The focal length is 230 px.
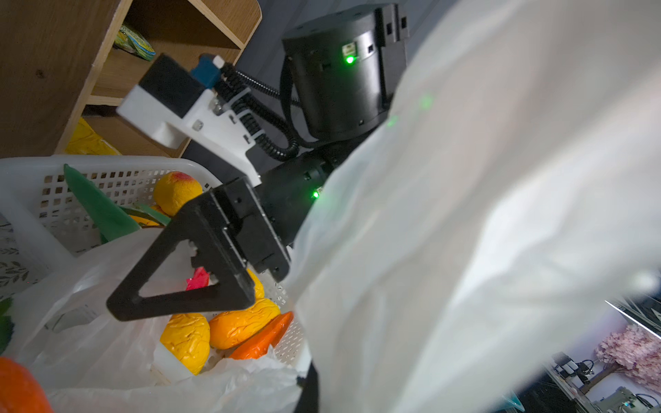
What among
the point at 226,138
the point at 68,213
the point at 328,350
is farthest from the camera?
the point at 68,213

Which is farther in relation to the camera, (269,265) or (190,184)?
(190,184)

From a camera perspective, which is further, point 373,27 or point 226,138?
point 226,138

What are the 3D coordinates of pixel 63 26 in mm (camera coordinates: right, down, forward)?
(-256, -162, 222)

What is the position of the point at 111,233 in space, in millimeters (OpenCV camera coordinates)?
(-236, 26, 249)

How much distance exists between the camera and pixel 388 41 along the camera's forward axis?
0.406 feet

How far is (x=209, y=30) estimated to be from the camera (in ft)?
1.596

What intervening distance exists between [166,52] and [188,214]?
0.556m

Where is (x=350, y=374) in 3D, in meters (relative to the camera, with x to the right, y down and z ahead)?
(0.006, 0.046, 0.068)

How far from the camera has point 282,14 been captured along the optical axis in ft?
1.735

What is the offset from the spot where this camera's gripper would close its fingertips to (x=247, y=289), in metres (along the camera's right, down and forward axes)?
(-0.049, -0.005, 0.045)

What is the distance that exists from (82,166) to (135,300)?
0.237 meters

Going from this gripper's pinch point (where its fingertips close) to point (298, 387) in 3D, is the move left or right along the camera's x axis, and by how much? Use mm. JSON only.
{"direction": "left", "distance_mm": 20}

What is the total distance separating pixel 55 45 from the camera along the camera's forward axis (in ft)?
0.743

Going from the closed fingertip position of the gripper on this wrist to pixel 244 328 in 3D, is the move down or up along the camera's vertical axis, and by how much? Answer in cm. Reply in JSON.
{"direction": "down", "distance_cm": 11.2}

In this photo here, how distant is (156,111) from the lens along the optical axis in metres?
0.140

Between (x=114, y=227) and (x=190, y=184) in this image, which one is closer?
(x=114, y=227)

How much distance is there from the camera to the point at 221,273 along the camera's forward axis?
0.132 m

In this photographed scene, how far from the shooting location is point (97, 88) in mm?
273

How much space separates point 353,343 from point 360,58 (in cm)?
12.0

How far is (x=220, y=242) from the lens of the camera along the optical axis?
13.1 cm

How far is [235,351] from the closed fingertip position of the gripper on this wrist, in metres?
0.273

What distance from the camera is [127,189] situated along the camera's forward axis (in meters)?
0.337

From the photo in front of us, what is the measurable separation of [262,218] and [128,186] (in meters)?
0.331

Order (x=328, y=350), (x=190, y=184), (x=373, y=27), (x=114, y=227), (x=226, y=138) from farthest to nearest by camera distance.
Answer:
1. (x=190, y=184)
2. (x=114, y=227)
3. (x=226, y=138)
4. (x=373, y=27)
5. (x=328, y=350)

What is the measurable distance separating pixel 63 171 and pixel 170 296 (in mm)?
241

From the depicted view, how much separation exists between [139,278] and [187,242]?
0.030m
